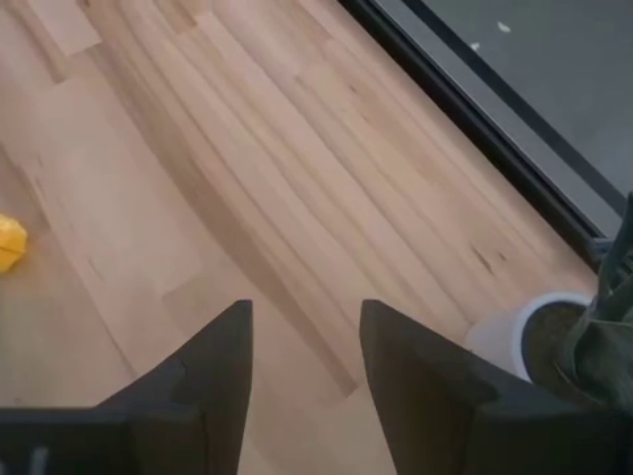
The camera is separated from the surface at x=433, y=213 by 423 mm.
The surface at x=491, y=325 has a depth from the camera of 374 mm.
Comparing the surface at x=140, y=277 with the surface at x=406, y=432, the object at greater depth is the surface at x=140, y=277.
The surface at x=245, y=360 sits 89 mm from the camera.
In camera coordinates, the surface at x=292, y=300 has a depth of 366 mm.
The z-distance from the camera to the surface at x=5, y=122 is 372 mm.
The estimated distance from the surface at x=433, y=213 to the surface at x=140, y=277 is 275 mm.
